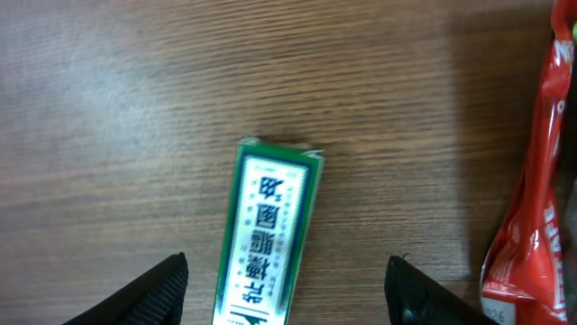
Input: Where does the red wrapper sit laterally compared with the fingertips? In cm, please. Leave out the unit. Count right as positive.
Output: 9.4
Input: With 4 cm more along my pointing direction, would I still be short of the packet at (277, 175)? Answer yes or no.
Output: no
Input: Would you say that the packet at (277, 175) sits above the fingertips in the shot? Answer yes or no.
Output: yes
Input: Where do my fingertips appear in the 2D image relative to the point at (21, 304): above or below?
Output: above
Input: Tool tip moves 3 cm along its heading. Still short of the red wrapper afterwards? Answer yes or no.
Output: no
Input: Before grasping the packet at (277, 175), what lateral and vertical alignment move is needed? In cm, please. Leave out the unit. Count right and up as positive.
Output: -0.3, 2.3
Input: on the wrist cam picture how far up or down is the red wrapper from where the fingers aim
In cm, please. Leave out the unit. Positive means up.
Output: -1.8
